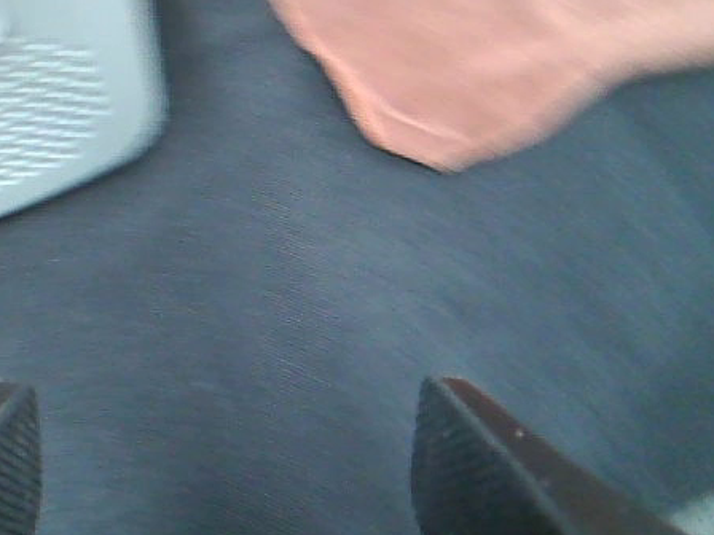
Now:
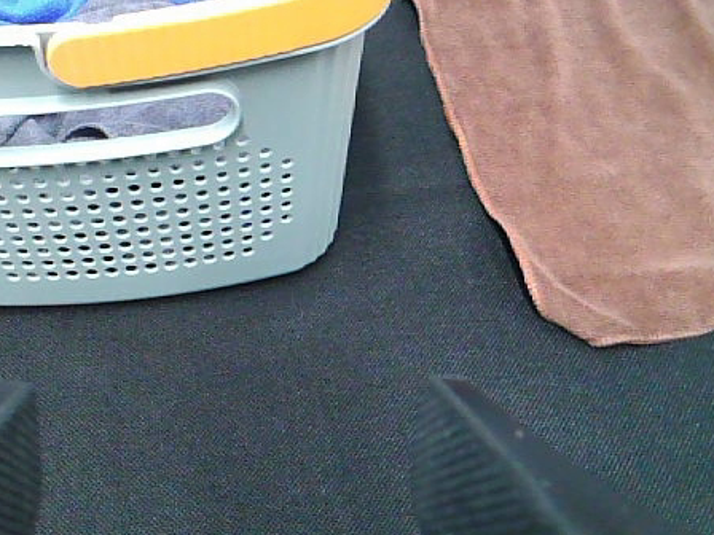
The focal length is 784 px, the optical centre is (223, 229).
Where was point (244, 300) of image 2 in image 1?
[78, 203]
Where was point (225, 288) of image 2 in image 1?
[55, 196]
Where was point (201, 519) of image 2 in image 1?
[86, 447]
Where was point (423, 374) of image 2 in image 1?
[278, 237]
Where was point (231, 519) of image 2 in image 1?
[117, 438]
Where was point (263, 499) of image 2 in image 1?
[145, 408]
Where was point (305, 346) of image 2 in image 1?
[153, 238]
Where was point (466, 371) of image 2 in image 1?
[319, 222]
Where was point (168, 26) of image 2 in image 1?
out of view
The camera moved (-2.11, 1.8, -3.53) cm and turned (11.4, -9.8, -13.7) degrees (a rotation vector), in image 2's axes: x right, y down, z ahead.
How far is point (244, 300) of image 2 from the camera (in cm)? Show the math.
In image 1: (78, 203)
Lens distortion: small
Corrected for the turn = (78, 203) rotated by (-11.4, 9.8, 13.7) degrees = (204, 341)
Disparity in y = 341 - 300 = 41 px
Pixels from centre = 341 - 229 = 112 px
Depth = (focal length · move down - pixels from centre · move ahead) / disparity = (784 · 1.8 - 112 · (-3.53)) / 41 = (1411.2 - (-395.36)) / 41 = 1806.56 / 41 = 44.1 cm
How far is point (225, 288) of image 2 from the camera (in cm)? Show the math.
In image 1: (55, 196)
Lens distortion: small
Corrected for the turn = (55, 196) rotated by (-11.4, 9.8, 13.7) degrees = (184, 328)
Disparity in x = 184 - 225 = -41 px
Pixels from centre = 184 - 223 = -39 px
Depth = (focal length · move right - pixels from centre · move ahead) / disparity = (784 · (-2.11) - (-39) · (-3.53)) / (-41) = (-1654.24 - 137.67) / (-41) = -1791.91 / (-41) = 43.7 cm
